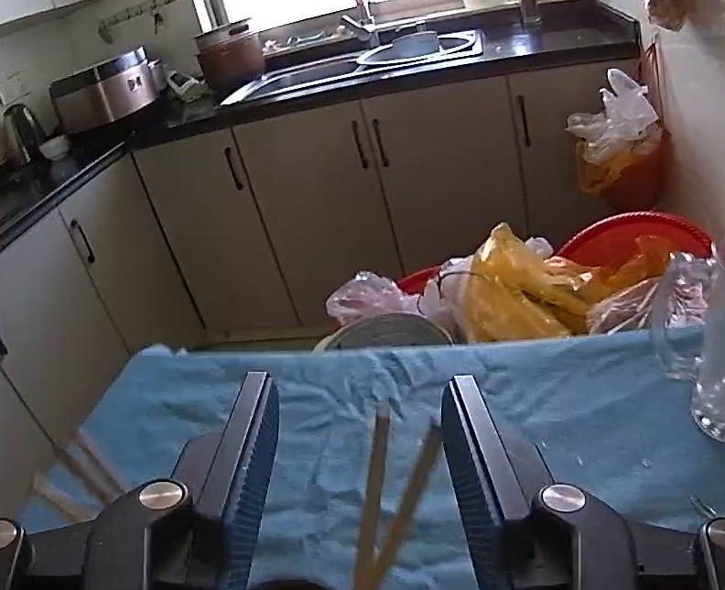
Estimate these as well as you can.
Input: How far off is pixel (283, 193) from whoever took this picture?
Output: 1532 millimeters
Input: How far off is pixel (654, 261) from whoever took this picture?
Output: 793 millimeters
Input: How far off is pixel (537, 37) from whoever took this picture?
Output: 1326 millimeters
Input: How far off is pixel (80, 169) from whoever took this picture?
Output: 1370 millimeters
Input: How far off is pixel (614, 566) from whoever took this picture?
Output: 64 millimeters
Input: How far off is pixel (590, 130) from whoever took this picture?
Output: 1079 millimeters
